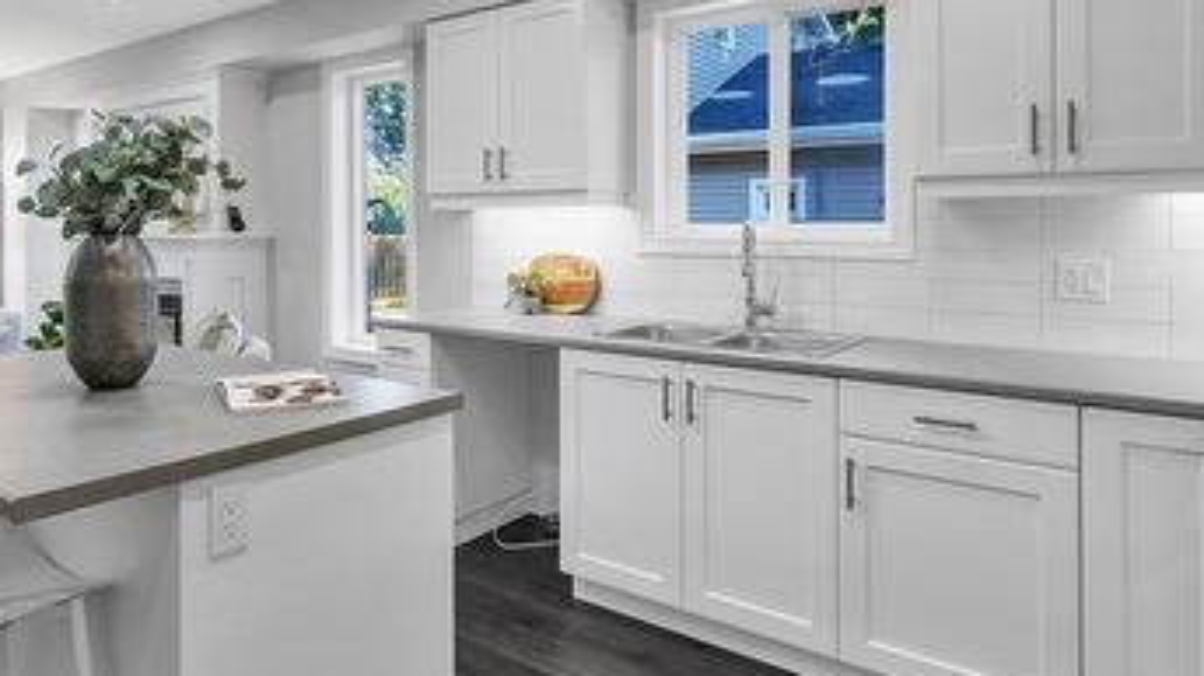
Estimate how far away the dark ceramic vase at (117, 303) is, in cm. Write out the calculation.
Edges: (111, 235), (111, 391)
True size ≈ 33.3 cm
Size in the image = 391 - 235 = 156 px
Focal length ≈ 850 px
Distance = focal length * true size / size in the image = 850 * 33.3 / 156 = 181.4 cm
